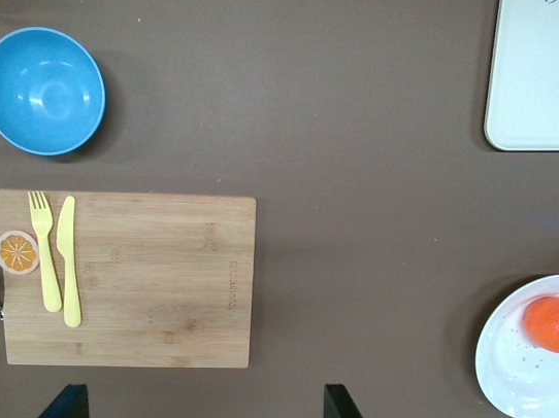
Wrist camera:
If I'm looking through this camera, how far away is the orange seen at (17, 248)? 50.1 centimetres
Give the two-axis move, ignoring depth, that centers the gripper on the orange seen at (17, 248). 26.2 centimetres left, 2.5 centimetres up
